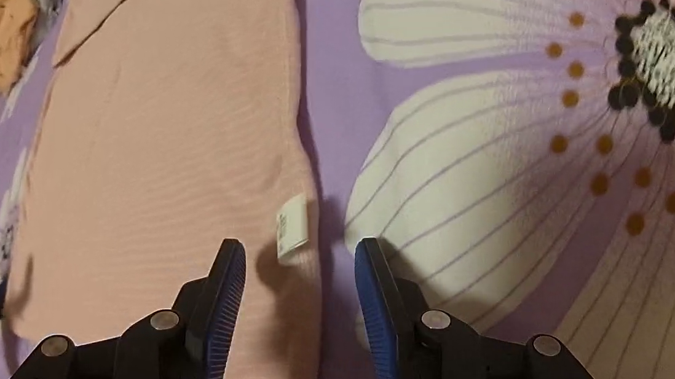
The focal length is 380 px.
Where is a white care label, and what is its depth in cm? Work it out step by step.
Position in the image: (293, 230)
Opposite edges: (292, 197), (292, 252)
Size in the image = 252 − 197 = 55 px
Physical size ≈ 2.0 cm
Distance = focal length × physical size / size in the image = 380 × 2.0 / 55 = 13.8 cm
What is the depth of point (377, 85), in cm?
13.4
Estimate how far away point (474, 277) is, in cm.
9.5
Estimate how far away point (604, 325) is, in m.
0.069
